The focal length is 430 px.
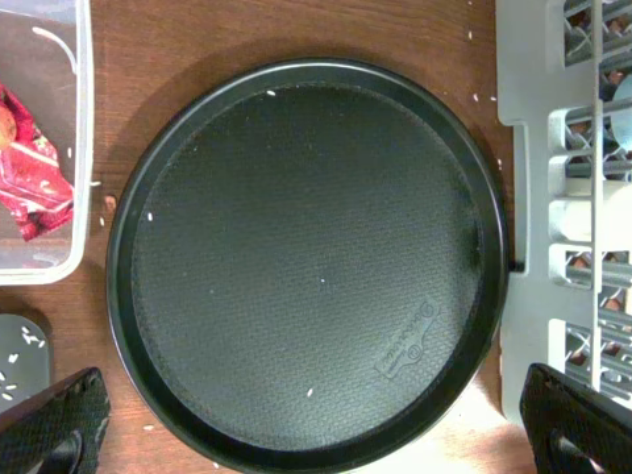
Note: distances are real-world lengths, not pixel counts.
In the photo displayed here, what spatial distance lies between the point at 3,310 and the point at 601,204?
0.47m

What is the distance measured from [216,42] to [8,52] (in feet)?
0.47

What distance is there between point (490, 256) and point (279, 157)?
0.23m

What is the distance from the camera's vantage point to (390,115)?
0.39 meters

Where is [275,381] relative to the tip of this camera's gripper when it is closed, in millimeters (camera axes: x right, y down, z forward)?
(-35, 92, 277)

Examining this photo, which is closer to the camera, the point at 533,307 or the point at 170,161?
the point at 170,161

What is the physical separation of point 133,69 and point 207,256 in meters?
0.15

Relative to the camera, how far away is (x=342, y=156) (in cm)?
37.8

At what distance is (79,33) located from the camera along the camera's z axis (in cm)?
22.9

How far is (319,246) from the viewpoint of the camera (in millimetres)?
377

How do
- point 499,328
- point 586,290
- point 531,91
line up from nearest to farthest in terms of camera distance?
point 586,290
point 531,91
point 499,328

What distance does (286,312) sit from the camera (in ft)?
1.22

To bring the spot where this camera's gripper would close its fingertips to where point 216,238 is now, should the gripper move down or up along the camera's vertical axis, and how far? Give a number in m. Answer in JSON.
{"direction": "up", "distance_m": 0.032}

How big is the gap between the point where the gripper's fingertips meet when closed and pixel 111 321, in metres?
0.26

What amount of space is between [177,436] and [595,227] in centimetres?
37.5

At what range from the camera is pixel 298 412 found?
381 millimetres

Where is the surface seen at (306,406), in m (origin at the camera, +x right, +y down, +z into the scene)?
(-0.009, 0.152, 0.383)

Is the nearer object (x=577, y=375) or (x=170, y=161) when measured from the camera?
(x=170, y=161)

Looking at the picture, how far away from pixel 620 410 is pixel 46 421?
9.8 cm

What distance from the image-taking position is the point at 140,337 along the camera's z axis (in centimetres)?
33.0

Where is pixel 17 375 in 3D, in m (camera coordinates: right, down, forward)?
(-0.216, 0.101, 0.307)

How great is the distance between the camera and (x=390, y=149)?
393 millimetres

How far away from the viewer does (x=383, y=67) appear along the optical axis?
368 mm

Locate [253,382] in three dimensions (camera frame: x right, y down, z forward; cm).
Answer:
(-5.4, 12.5, 36.6)

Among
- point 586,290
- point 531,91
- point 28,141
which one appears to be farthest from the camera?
point 531,91

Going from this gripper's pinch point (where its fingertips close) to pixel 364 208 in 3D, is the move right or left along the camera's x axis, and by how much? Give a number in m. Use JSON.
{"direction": "right", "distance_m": 0.044}
